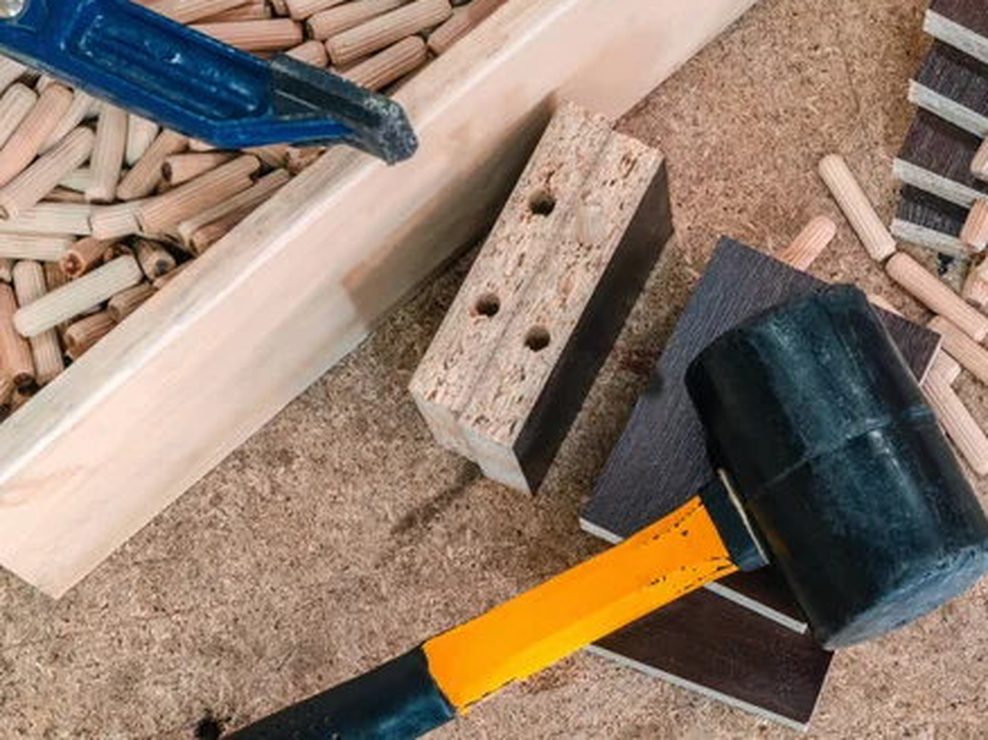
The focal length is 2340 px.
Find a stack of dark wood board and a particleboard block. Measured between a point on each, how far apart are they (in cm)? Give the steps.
Stack of dark wood board: pixel (673, 465), depth ≈ 66.2 cm
Particleboard block: pixel (544, 298), depth ≈ 65.1 cm
Difference in the image plane ≈ 5.9 cm
Depth difference = 66.2 − 65.1 = 1.1 cm
Total distance = √(difference in the image plane² + depth difference²) = √(5.9² + 1.1²) = 6.0 cm
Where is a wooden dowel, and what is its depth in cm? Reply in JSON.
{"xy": [389, 28], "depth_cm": 67.4}
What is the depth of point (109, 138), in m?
0.659
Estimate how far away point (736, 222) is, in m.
0.717
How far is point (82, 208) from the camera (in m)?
0.656
